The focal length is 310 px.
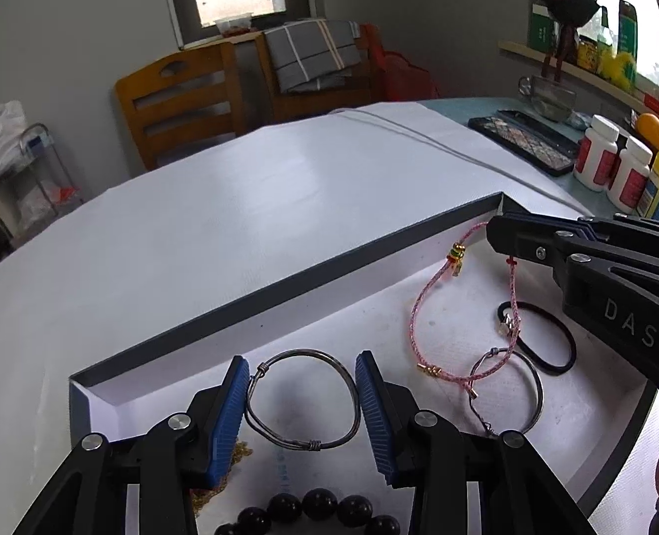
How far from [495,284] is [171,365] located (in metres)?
0.201

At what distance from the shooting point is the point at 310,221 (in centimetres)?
24.0

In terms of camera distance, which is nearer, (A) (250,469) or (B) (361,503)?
(B) (361,503)

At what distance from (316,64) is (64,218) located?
2.789 ft

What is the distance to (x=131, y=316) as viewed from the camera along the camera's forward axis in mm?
185

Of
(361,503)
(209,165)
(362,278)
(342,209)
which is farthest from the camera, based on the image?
(209,165)

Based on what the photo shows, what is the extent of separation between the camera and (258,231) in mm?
236

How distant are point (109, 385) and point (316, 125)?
15.10 inches

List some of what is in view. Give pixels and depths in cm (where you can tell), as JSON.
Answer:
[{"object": "thin silver wire bangle", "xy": [304, 404]}, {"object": "pink cord bracelet", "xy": [428, 327]}, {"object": "shallow grey-rimmed box", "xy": [284, 287], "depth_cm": 14.5}, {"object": "black hair tie", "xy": [547, 342]}, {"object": "black bead bracelet", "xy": [304, 505]}]

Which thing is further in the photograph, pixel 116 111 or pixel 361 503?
pixel 116 111

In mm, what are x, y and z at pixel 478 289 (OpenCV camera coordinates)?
(96, 13, 180)

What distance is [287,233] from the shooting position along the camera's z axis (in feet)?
0.758

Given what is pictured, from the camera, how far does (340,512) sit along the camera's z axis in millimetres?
92

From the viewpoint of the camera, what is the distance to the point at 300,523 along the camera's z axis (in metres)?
0.096

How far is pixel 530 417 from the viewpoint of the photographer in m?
0.119

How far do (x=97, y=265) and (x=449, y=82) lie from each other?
110.9 cm

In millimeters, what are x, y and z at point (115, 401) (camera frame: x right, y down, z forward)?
(-121, 76, 130)

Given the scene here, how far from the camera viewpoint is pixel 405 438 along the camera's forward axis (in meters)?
0.070
